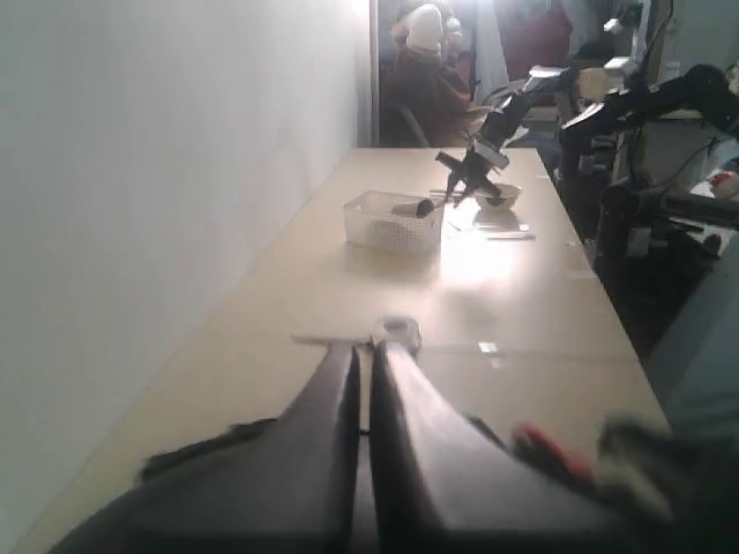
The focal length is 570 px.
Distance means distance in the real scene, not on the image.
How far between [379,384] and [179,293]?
75.4 cm

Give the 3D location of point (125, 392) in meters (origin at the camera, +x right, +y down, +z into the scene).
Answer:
(-0.292, 0.169, 0.691)

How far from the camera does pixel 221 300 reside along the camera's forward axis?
935 mm

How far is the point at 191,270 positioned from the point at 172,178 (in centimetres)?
14.5

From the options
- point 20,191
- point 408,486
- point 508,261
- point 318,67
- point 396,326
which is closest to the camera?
point 408,486

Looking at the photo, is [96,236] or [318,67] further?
[318,67]

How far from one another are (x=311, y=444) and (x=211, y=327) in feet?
2.729

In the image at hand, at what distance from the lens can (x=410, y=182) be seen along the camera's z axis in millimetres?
1506

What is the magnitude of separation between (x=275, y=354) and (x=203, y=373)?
9.7 cm

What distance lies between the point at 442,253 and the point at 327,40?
0.714m

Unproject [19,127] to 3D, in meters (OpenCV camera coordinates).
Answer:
(-0.298, -0.107, 0.493)

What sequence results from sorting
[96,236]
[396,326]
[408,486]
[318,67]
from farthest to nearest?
1. [318,67]
2. [396,326]
3. [96,236]
4. [408,486]

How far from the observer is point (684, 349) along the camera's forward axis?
103.2cm

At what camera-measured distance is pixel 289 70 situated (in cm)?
119.3

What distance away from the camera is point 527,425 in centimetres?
65.2

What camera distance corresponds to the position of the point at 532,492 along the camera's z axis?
0.207ft

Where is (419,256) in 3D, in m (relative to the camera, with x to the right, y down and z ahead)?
(0.100, 0.008, 1.078)

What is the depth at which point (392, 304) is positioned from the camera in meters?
0.916

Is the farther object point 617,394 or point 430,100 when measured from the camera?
point 430,100

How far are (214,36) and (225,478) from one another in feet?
2.879

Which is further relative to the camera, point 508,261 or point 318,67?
point 318,67

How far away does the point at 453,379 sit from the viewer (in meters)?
0.732

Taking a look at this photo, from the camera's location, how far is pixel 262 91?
105.4 centimetres
